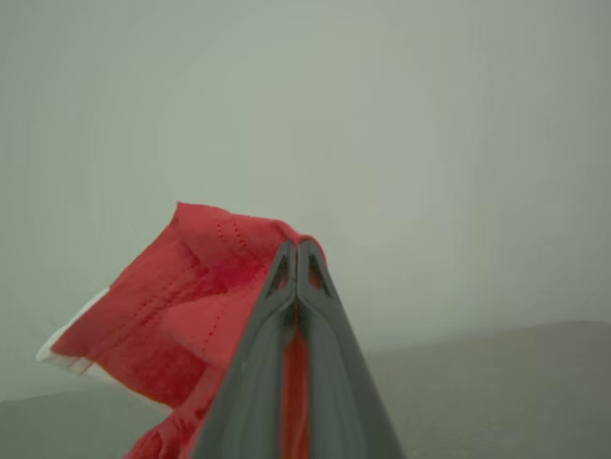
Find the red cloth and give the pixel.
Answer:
(182, 306)

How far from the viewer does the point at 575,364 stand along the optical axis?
1.464 ft

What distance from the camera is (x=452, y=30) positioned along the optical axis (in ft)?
1.789

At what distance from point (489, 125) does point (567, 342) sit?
39.5 centimetres

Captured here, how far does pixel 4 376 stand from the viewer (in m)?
0.478

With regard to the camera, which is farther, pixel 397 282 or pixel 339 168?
pixel 397 282

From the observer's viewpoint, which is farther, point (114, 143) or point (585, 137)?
point (585, 137)

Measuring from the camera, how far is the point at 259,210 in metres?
0.521

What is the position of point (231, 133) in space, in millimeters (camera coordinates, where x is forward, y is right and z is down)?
(491, -119, -154)

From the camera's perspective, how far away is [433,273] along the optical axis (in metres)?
0.621

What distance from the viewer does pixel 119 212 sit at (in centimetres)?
47.5

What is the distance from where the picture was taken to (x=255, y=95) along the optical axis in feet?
1.604

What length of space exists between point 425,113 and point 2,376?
0.852m

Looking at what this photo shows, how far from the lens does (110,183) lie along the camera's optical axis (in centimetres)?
46.4

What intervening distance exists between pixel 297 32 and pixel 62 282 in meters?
0.551

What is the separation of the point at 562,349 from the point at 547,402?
0.171 m

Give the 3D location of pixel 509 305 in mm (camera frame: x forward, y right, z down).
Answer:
(674, 430, 159)

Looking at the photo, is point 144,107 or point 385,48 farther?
point 385,48
